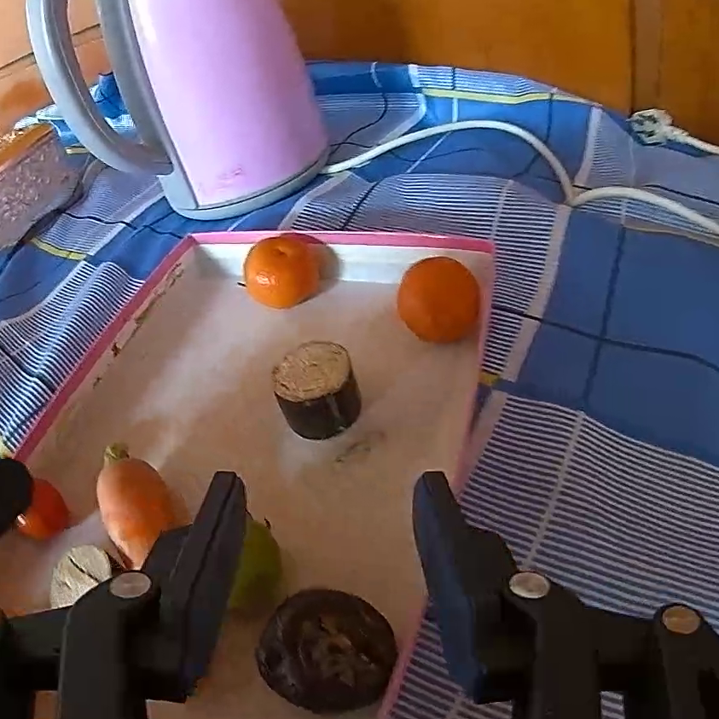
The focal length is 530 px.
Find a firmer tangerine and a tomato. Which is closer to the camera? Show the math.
Firmer tangerine: at (441, 293), depth ≈ 22.7 cm
Tomato: at (48, 517), depth ≈ 19.8 cm
Depths: 19.8 < 22.7
Closer: tomato
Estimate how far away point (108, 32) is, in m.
0.289
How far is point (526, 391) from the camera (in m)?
0.222
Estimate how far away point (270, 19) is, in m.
0.315
